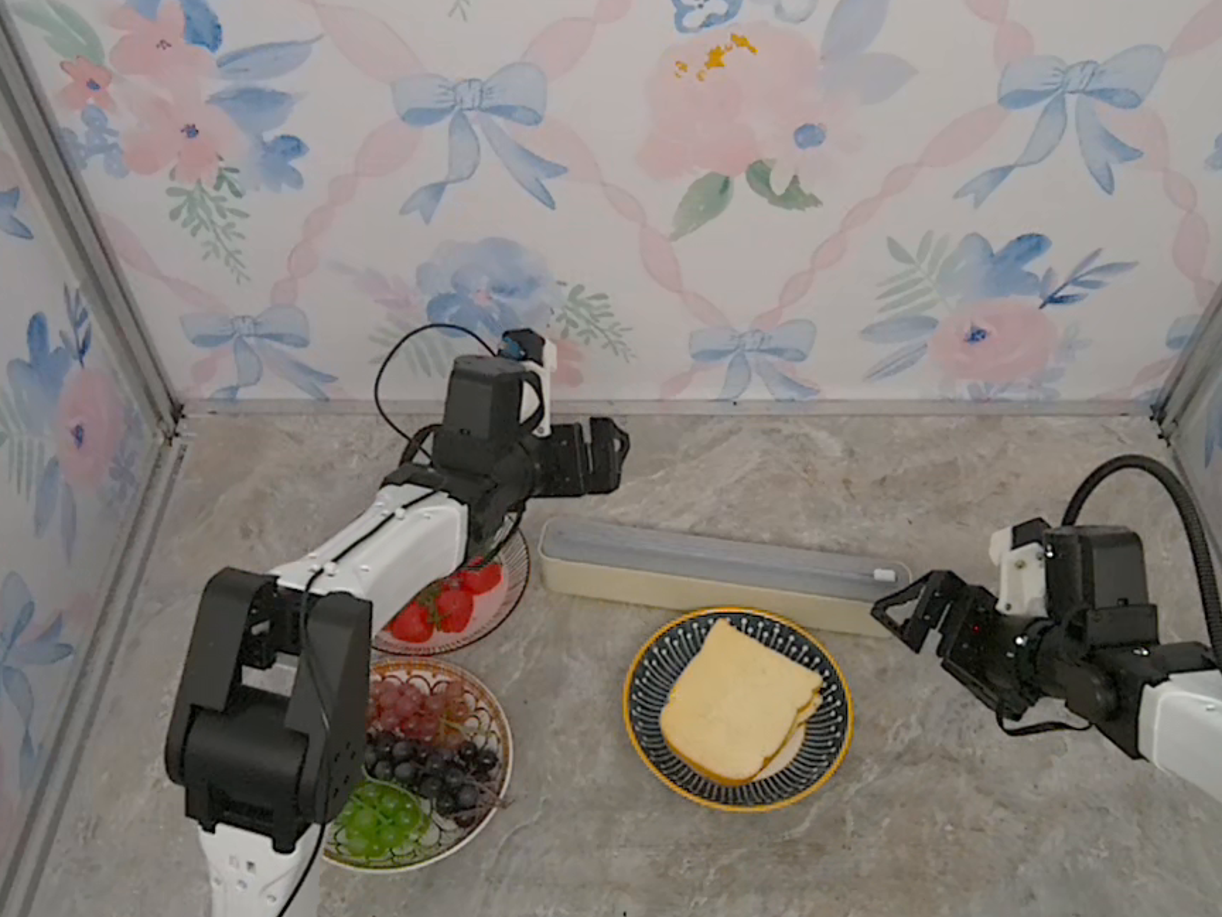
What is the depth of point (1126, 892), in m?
0.89
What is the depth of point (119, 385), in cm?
119.0
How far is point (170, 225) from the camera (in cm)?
108.1
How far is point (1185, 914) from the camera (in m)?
0.88
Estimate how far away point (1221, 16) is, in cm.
92.1
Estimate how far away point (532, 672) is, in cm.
101.8
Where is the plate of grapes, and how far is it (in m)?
(446, 747), 0.929 m
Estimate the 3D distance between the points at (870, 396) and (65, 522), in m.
0.90
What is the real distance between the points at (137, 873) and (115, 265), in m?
0.61
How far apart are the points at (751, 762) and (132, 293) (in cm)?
81.4
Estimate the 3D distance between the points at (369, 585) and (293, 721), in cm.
9.3
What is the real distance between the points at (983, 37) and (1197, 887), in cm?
75.5
